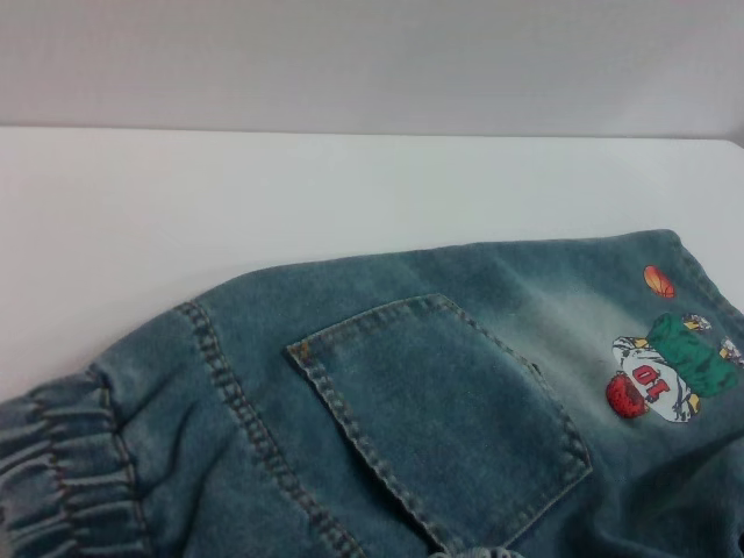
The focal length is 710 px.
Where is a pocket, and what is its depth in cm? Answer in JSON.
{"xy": [458, 424], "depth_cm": 33.1}
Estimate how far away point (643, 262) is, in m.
0.508
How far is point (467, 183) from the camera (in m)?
0.476
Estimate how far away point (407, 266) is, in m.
0.383
